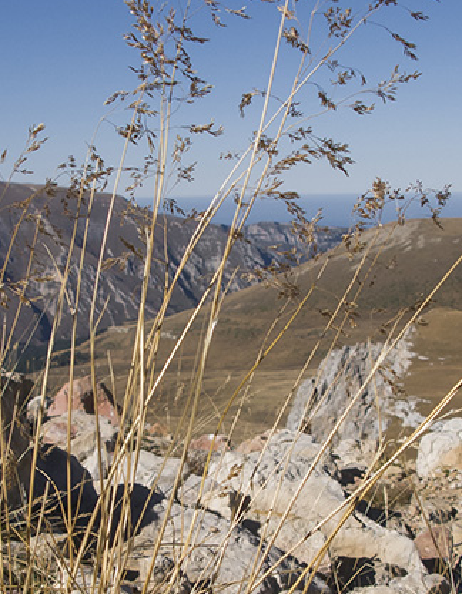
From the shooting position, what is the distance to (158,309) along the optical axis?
6.28 ft

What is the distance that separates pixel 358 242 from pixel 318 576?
92.5 inches

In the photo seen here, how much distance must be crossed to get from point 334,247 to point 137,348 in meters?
0.49

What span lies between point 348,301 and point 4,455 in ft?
2.73

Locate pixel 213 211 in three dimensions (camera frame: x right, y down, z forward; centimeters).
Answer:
(-4, -17, 184)

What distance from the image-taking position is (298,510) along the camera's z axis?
453cm

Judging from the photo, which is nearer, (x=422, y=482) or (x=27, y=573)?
(x=27, y=573)

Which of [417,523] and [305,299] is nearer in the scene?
[305,299]

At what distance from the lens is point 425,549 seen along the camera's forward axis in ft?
14.0

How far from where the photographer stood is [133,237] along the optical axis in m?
2.18

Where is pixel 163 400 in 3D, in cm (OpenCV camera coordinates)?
(-20, 30, 258)

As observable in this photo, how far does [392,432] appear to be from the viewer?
40.8ft

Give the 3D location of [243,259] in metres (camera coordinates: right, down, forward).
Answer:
(0.03, -0.08, 1.97)

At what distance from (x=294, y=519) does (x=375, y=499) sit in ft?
4.93

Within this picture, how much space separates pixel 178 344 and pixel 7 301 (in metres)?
0.60

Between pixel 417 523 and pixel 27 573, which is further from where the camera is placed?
pixel 417 523

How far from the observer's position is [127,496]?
1.73 metres

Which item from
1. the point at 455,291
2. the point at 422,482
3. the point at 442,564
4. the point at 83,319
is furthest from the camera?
the point at 455,291

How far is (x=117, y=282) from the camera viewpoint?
235 cm

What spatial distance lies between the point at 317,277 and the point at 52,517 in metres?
2.42

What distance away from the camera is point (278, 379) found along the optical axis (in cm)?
1845

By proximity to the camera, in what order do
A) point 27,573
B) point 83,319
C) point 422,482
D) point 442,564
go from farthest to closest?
point 422,482
point 442,564
point 83,319
point 27,573

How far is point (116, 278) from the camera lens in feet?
7.63
